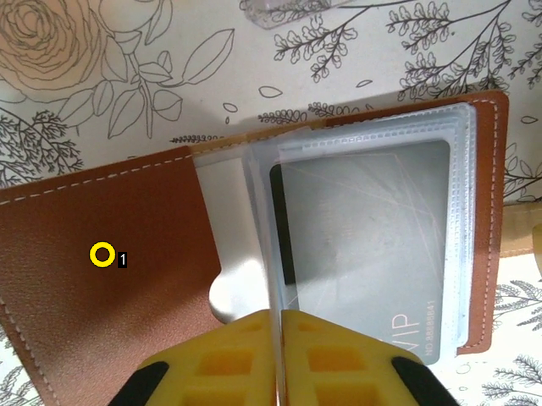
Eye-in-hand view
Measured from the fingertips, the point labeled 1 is 5.4 cm away.
